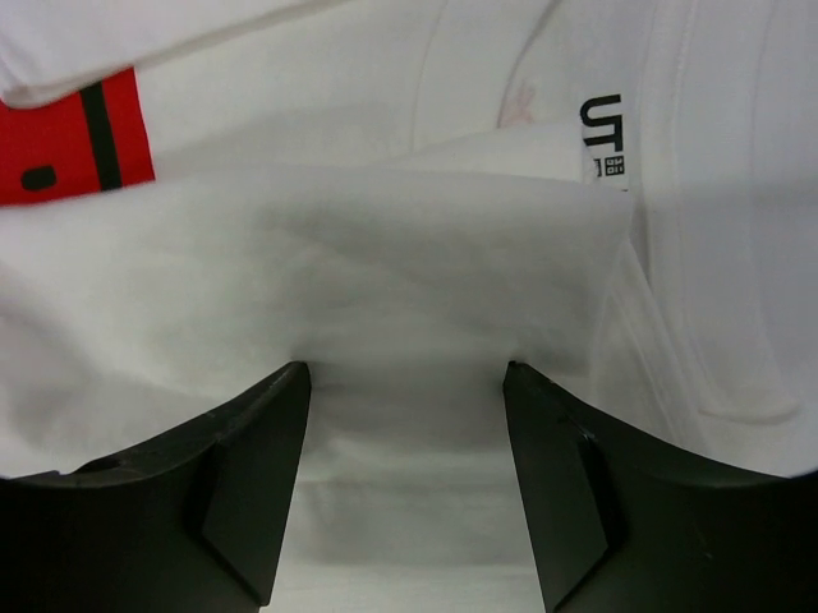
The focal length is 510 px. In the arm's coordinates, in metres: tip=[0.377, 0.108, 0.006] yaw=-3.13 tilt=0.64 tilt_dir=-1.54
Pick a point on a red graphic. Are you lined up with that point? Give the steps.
Red graphic: at (64, 128)
Where the gripper would land if lowered vertically: (404, 374)
Gap right in the picture ~ -0.093 m
Gap up in the picture ~ 0.072 m
Picture right, in the arm's axes = (cos(yaw), sin(yaw)) = (cos(-3.13), sin(-3.13)) = (-1.000, -0.012)
Picture up, in the arm's axes = (-sin(yaw), cos(yaw)) = (0.012, -1.000)
Move = gap right * picture right + gap up * picture up = -0.093 * (-1.000, -0.012) + 0.072 * (0.012, -1.000) = (0.094, -0.071) m
Target = tip + move = (0.377, 0.108) + (0.094, -0.071) = (0.471, 0.037) m
Length of the move = sqrt(0.094**2 + (-0.071)**2) = 0.118 m
Lined up (within 0.02 m)? 0.118 >= 0.02, so no
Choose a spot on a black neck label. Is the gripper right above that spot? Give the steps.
Black neck label: at (603, 128)
Where the gripper would land if lowered vertically: (404, 374)
Gap right in the picture ~ 0.054 m
Gap up in the picture ~ 0.069 m
Picture right, in the arm's axes = (cos(yaw), sin(yaw)) = (cos(-3.13), sin(-3.13)) = (-1.000, -0.012)
Picture up, in the arm's axes = (-sin(yaw), cos(yaw)) = (0.012, -1.000)
Move = gap right * picture right + gap up * picture up = 0.054 * (-1.000, -0.012) + 0.069 * (0.012, -1.000) = (-0.053, -0.070) m
Target = tip + move = (0.377, 0.108) + (-0.053, -0.070) = (0.324, 0.038) m
Length of the move = sqrt((-0.053)**2 + (-0.070)**2) = 0.088 m
Lined up (within 0.02 m)? 0.088 >= 0.02, so no
